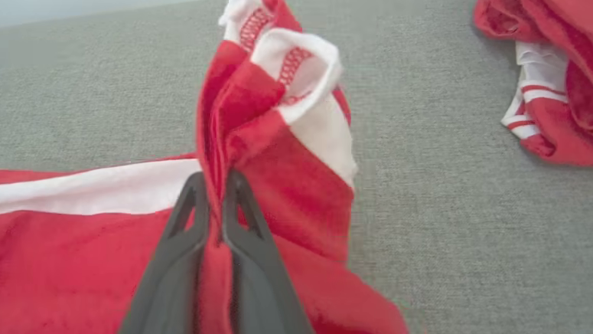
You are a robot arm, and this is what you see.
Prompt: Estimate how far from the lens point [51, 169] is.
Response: 21.0 centimetres

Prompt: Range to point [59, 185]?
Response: 17.2 centimetres

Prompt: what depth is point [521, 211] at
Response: 20.0 centimetres

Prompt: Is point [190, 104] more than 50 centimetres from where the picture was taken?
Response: No

